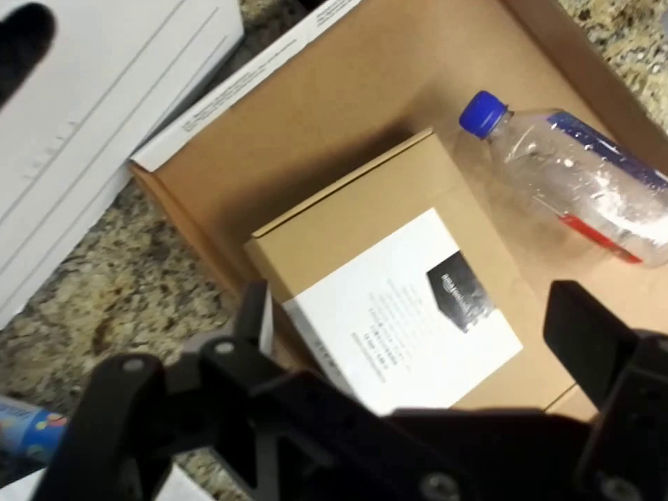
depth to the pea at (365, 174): Not visible
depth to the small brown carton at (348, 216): 37.1 centimetres
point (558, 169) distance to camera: 37.5 centimetres
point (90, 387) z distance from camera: 10.0 centimetres
